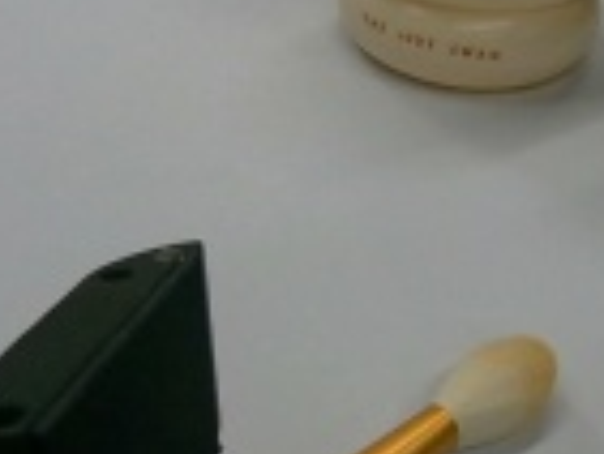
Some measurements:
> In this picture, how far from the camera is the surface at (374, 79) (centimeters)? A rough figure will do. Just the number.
35
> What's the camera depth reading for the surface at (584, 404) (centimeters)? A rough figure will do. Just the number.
23
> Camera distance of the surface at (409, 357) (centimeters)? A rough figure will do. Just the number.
24
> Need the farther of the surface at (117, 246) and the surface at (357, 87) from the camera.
surface at (357, 87)
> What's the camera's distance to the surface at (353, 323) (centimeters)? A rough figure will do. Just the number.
25
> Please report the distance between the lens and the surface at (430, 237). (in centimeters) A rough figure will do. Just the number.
28
